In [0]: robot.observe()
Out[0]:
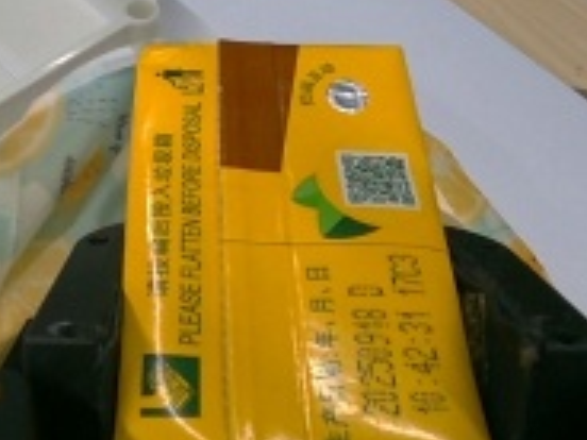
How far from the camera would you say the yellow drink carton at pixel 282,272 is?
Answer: 0.08m
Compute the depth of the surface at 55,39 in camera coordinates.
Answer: 0.32m
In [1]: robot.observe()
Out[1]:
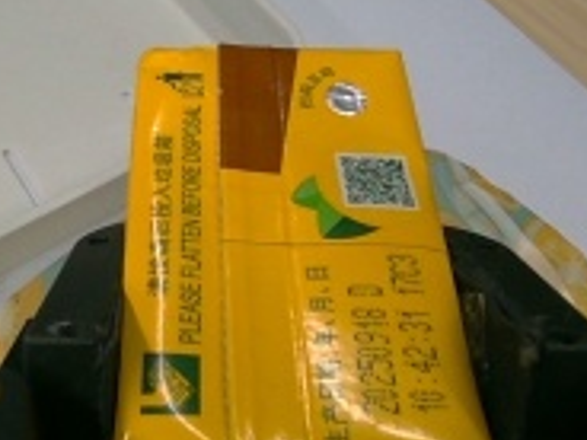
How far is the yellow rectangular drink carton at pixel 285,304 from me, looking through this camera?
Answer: 0.08m
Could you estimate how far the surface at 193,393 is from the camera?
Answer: 0.07m
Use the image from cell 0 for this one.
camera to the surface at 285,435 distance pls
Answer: 0.07m
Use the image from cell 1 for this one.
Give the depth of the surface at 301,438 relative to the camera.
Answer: 0.07m
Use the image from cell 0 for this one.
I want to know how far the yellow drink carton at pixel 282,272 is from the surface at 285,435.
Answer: 0.02m
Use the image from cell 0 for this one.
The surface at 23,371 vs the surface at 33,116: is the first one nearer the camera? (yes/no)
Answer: Yes
